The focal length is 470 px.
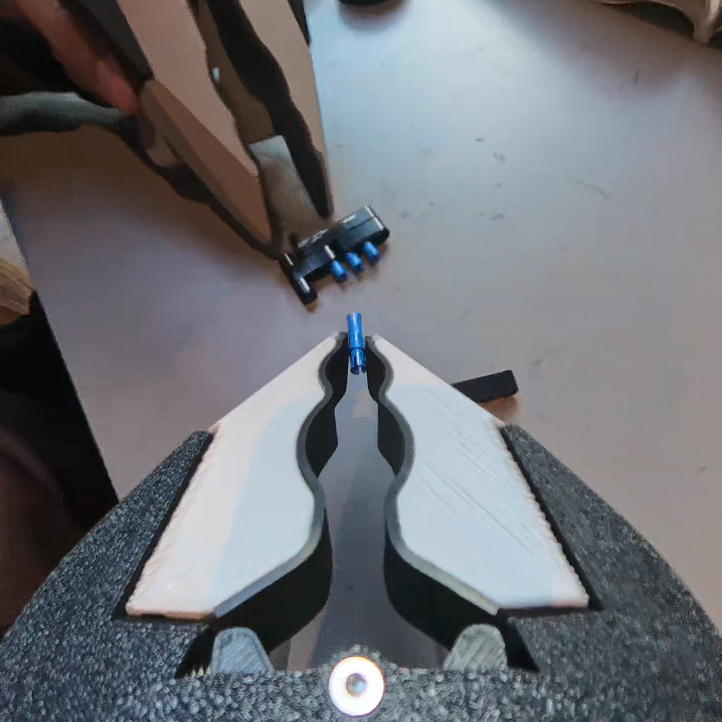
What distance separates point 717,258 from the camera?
178mm

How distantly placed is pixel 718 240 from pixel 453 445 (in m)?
0.16

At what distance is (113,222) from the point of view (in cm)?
23.8

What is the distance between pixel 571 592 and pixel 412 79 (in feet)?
0.80

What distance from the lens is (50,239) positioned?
0.24 m

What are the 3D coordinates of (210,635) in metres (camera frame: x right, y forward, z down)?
(-0.020, 0.059, 0.036)

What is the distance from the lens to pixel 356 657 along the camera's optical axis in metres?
0.06

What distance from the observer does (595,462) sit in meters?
0.16

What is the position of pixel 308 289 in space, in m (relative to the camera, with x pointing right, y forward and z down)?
(-0.022, 0.196, -0.029)

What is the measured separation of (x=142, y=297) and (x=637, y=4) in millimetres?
271

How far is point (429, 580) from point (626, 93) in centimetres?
23.6

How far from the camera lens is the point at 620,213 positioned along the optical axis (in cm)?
19.3

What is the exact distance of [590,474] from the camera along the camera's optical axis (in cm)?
15.7

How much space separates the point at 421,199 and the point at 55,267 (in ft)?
0.59

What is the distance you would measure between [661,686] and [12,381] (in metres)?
0.41

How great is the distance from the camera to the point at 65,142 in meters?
0.27

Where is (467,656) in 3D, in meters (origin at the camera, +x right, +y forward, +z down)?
(0.013, 0.056, 0.037)

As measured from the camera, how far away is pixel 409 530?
0.240 feet
